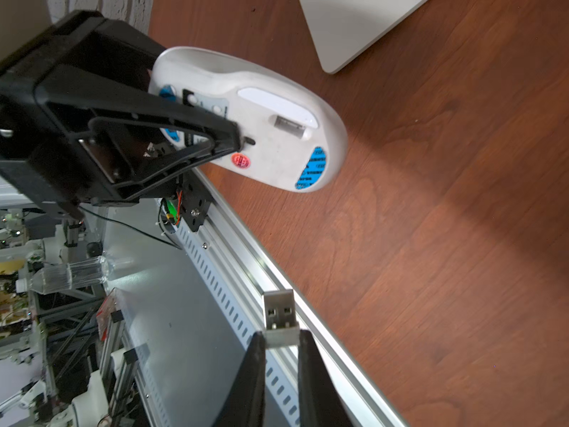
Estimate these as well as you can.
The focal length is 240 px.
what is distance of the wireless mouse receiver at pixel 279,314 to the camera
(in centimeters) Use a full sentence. The wireless mouse receiver at pixel 279,314 sits 9.6 cm from the camera.
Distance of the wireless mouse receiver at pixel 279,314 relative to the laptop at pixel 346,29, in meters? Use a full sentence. distance from the laptop at pixel 346,29 to the wireless mouse receiver at pixel 279,314 is roughly 0.225 m
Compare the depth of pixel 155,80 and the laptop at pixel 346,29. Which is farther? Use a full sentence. Of pixel 155,80 and the laptop at pixel 346,29, the more distant from the viewpoint is the laptop at pixel 346,29.
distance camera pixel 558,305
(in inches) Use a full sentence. In camera coordinates, pixel 558,305 has a depth of 5.6 in.
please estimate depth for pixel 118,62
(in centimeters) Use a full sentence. The camera is separated from pixel 118,62 by 12.8 cm.
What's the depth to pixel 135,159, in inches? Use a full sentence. The camera is separated from pixel 135,159 by 5.3 in.
